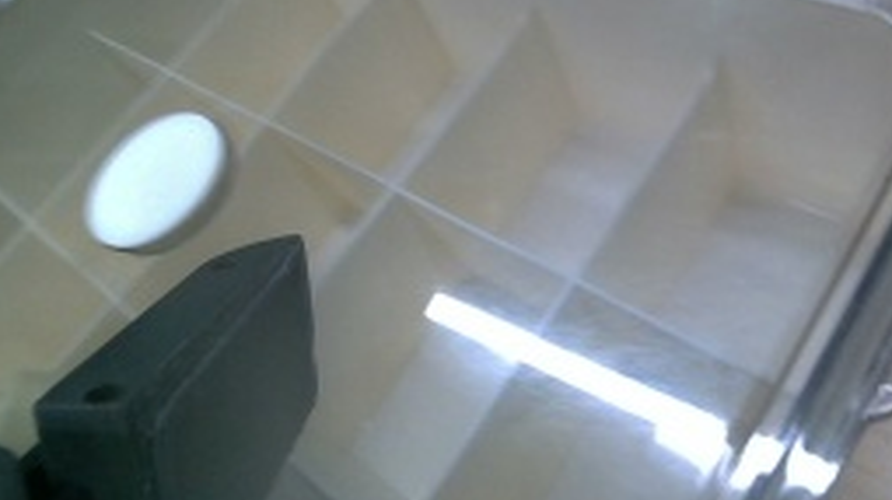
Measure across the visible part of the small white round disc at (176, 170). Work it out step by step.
Real size ≈ 3.5 cm
Edges: (93, 237), (221, 134)
Apparent size = √((221 - 93)² + (237 - 134)²) = 164 px
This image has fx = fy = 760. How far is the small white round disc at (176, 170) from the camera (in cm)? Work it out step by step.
Distance from the camera = focal length × real size / apparent size = 760 × 3.5 / 164 = 16.2 cm
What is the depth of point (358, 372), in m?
0.202
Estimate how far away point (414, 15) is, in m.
0.241
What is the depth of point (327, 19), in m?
0.281
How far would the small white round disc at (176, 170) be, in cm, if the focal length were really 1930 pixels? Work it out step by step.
Distance from the camera = focal length × real size / apparent size = 1930 × 3.5 / 164 = 41.2 cm
